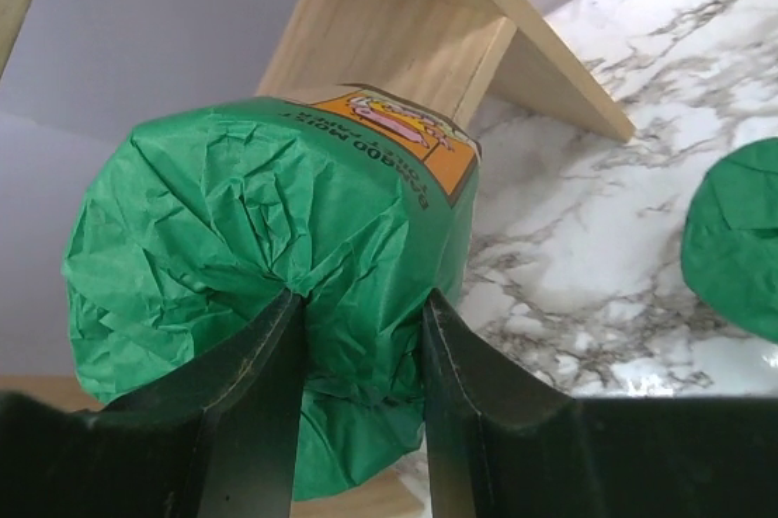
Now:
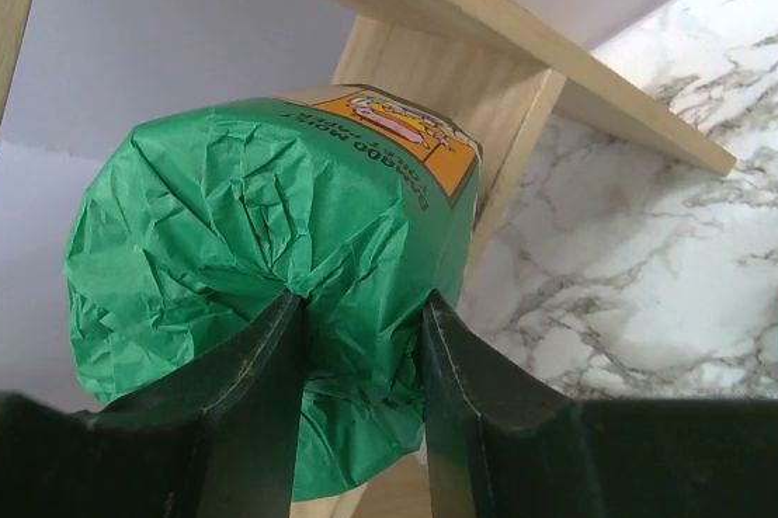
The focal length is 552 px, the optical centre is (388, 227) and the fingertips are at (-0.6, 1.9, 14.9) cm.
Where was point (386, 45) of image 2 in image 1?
[342, 3]
